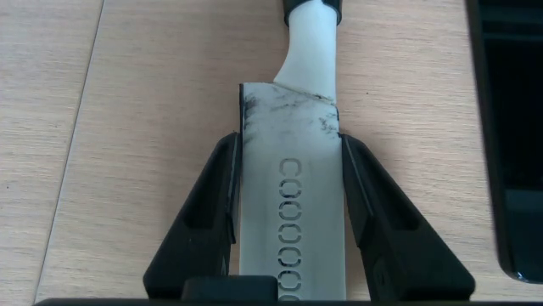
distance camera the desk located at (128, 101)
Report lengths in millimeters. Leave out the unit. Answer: 153
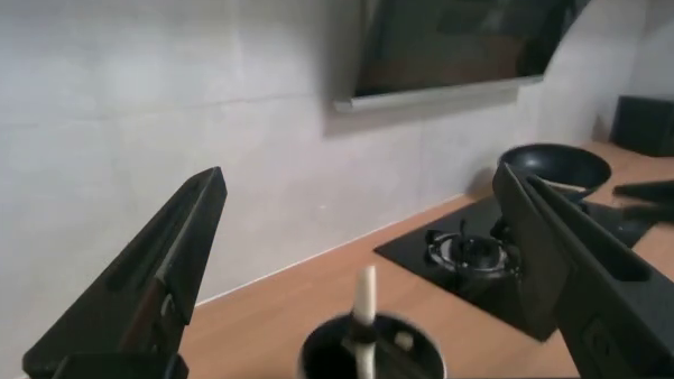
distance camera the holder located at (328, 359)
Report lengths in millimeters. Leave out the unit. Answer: 371
